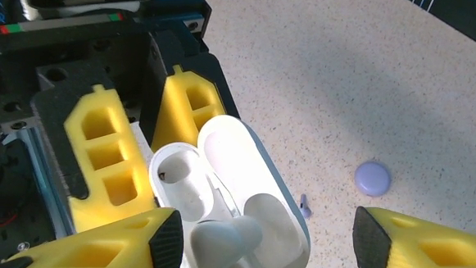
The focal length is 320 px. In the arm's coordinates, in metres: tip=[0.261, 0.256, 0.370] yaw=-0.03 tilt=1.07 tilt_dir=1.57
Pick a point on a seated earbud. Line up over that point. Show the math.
Seated earbud: pixel (225, 244)
Where the gripper would land: (270, 236)
Error right in the picture ≈ -0.014 m
Error up in the picture ≈ -0.004 m
Picture right, in the arm's axes = (cos(yaw), sin(yaw)) = (cos(-0.03), sin(-0.03)) = (1.000, -0.030)
Picture up, in the arm's axes = (-sin(yaw), cos(yaw)) = (0.030, 1.000)
Move = error right × picture right + error up × picture up = -0.014 × (1.000, -0.030) + (-0.004) × (0.030, 1.000) = (-0.014, -0.004) m
Goal = tip + move = (0.261, 0.256) + (-0.014, -0.004) = (0.247, 0.252) m
Distance to move = √((-0.014)² + (-0.004)²) = 0.015 m
Lined up already (within 0.02 m)? 0.015 < 0.02, so yes
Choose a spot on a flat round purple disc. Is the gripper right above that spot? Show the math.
Flat round purple disc: pixel (373, 178)
Where the gripper would land: (270, 236)
Error right in the picture ≈ 0.131 m
Error up in the picture ≈ 0.146 m
Picture right, in the arm's axes = (cos(yaw), sin(yaw)) = (cos(-0.03), sin(-0.03)) = (1.000, -0.030)
Picture up, in the arm's axes = (-sin(yaw), cos(yaw)) = (0.030, 1.000)
Move = error right × picture right + error up × picture up = 0.131 × (1.000, -0.030) + 0.146 × (0.030, 1.000) = (0.135, 0.142) m
Goal = tip + move = (0.261, 0.256) + (0.135, 0.142) = (0.396, 0.398) m
Distance to move = √(0.135² + 0.142²) = 0.196 m
Lined up (within 0.02 m)? 0.196 ≥ 0.02, so no
